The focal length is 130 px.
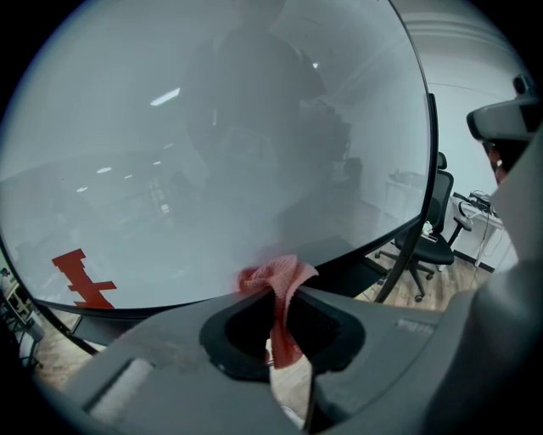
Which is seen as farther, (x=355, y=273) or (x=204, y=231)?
(x=355, y=273)

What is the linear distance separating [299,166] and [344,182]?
0.053m

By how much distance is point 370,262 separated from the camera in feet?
0.482

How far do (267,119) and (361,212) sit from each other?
0.139 m

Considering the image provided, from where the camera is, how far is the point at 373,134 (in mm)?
105

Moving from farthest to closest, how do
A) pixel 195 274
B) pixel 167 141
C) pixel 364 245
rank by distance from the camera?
1. pixel 364 245
2. pixel 195 274
3. pixel 167 141

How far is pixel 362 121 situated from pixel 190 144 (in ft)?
0.511

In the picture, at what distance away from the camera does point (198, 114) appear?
6.1 centimetres

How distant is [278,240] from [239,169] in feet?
0.217

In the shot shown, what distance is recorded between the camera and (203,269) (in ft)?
0.324

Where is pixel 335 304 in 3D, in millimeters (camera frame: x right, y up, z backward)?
(36, -49, -63)

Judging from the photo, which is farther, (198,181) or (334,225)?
(334,225)

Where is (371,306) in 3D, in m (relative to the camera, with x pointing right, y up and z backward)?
(0.055, -0.049, -0.054)

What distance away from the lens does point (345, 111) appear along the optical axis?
0.287 ft

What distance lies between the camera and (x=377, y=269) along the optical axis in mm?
137

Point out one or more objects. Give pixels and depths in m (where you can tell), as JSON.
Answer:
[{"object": "cloth", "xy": [277, 276], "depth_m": 0.100}, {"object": "office chair", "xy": [433, 239]}]

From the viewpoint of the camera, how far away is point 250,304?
0.069m

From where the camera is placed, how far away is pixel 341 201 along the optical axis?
120 millimetres
